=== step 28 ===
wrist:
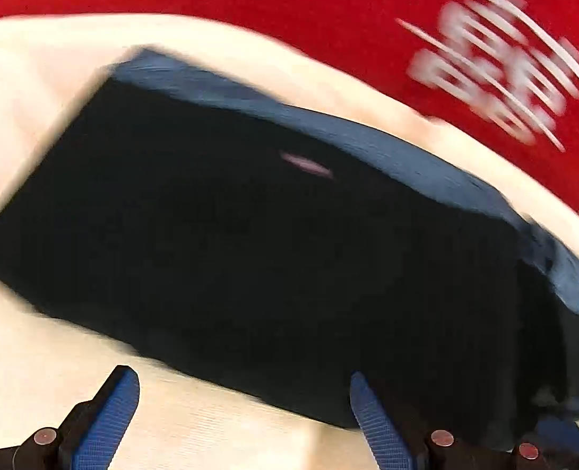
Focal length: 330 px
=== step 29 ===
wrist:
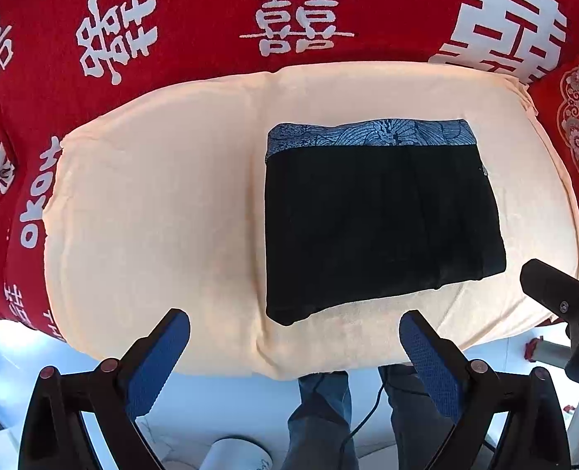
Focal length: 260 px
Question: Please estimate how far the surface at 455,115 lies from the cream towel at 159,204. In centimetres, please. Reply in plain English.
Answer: I get 49.7 centimetres.

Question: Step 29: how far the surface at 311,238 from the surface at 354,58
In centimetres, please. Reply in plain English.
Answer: The distance is about 35.6 centimetres.

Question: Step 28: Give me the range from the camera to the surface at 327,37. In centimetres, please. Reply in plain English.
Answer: About 25.2 centimetres.

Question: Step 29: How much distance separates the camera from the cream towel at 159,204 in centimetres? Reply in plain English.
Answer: The depth is 34.7 centimetres.

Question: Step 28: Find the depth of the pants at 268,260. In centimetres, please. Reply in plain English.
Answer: 16.7 centimetres.

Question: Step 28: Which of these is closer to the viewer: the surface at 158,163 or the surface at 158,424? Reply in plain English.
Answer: The surface at 158,424 is closer to the camera.

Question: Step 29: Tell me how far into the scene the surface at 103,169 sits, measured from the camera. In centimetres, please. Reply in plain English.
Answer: About 36.7 centimetres from the camera.

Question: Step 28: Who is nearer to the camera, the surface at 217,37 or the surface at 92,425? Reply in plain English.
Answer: I'd say the surface at 92,425.

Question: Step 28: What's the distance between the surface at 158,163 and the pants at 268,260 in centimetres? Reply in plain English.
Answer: 7.7 centimetres or so.

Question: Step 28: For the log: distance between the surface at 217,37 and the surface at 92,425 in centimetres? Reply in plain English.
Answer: Approximately 28.2 centimetres.

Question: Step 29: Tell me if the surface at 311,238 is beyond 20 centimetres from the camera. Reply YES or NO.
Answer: YES

